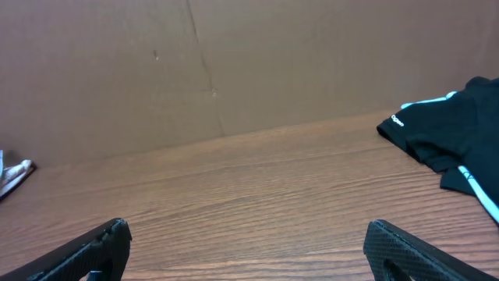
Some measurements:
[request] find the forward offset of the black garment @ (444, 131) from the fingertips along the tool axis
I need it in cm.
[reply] Approximately 29 cm.
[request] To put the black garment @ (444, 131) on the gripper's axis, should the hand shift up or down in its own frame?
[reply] Go down.
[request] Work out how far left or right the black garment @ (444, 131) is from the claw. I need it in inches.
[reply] Something like 12 in to the right.
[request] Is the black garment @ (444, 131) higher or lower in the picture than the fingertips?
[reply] The black garment @ (444, 131) is higher in the picture.
